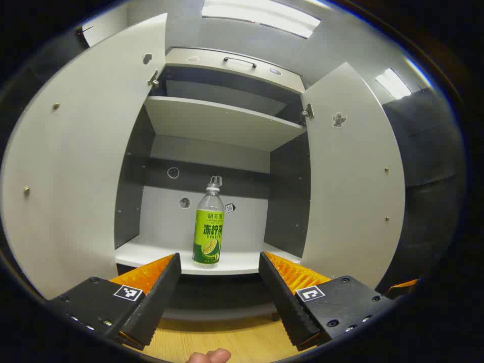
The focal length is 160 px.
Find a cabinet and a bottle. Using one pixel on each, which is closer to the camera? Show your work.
Cabinet: at (222, 121), depth ≈ 44.0 cm
Bottle: at (208, 224), depth ≈ 30.8 cm
Depths: 30.8 < 44.0
Answer: bottle
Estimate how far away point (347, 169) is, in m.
0.255
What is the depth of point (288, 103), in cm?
47.7
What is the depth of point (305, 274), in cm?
9.5
